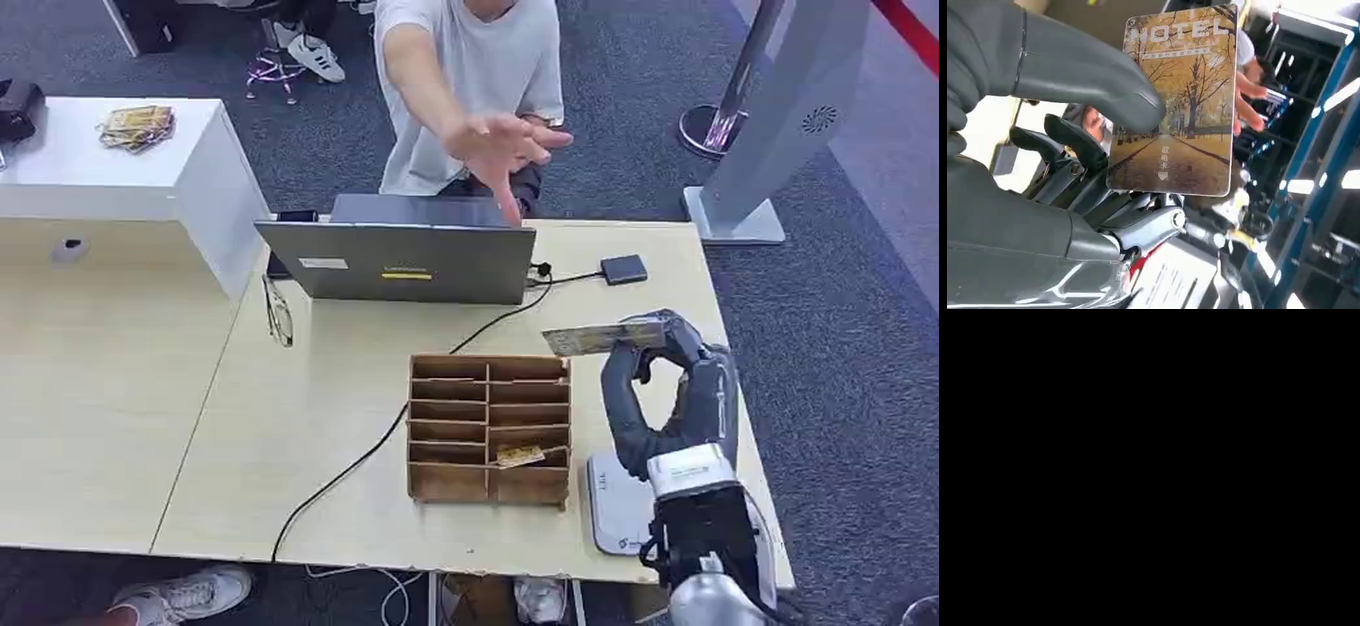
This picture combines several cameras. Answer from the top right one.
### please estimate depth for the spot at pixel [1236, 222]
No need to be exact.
2.0 metres

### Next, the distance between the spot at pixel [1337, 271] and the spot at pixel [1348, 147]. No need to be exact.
2.2 metres

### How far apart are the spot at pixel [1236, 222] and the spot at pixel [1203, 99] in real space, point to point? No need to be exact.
2.0 metres

